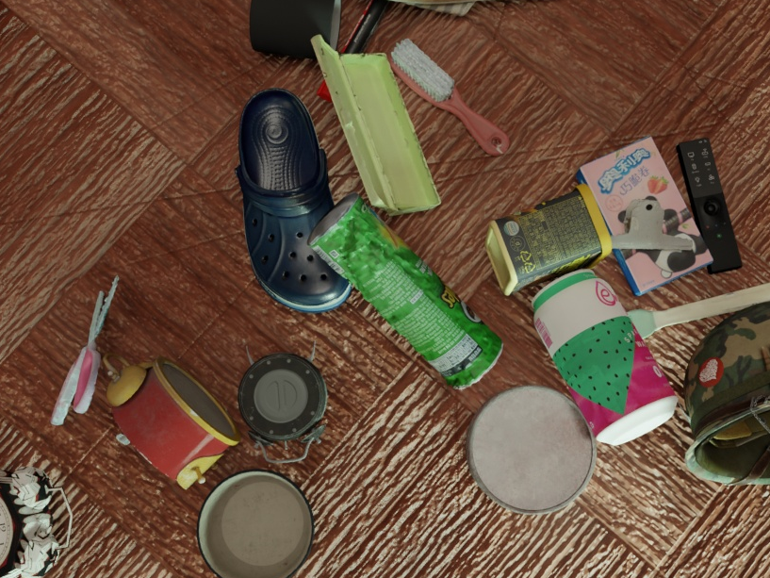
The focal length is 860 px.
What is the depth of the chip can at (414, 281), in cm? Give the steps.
Opposite edges: (327, 213), (486, 373)
Actual span across the view: about 22.6 cm
Apparent span = sqrt((486 - 327)^2 + (373 - 213)^2) = 226 px
Depth = focal length * actual span / apparent span = 860 * 22.6 / 226 = 86.0 cm
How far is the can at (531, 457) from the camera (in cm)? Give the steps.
Opposite edges: (466, 449), (595, 449)
Actual span across the view: about 13.4 cm
Apparent span = 595 - 466 = 129 px
Depth = focal length * actual span / apparent span = 860 * 13.4 / 129 = 89.3 cm
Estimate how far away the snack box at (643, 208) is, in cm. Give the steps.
Opposite edges: (613, 151), (676, 279)
Actual span across the view: about 15.4 cm
Apparent span = sqrt((676 - 613)^2 + (279 - 151)^2) = 143 px
Depth = focal length * actual span / apparent span = 860 * 15.4 / 143 = 92.6 cm
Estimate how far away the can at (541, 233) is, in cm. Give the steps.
Opposite edges: (492, 266), (604, 219)
Actual span across the view: about 12.4 cm
Apparent span = sqrt((604 - 492)^2 + (266 - 219)^2) = 121 px
Depth = focal length * actual span / apparent span = 860 * 12.4 / 121 = 88.1 cm
